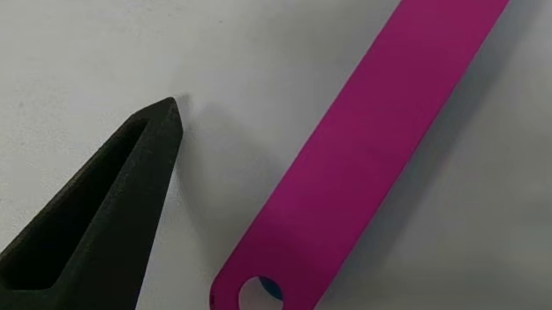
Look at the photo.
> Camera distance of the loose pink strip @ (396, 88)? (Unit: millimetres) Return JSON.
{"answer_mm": 119}
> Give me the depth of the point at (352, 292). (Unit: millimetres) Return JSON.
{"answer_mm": 126}
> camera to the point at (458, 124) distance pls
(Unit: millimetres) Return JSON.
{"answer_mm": 129}
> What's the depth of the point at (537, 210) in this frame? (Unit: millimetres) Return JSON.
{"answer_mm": 124}
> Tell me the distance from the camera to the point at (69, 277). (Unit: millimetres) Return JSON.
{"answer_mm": 84}
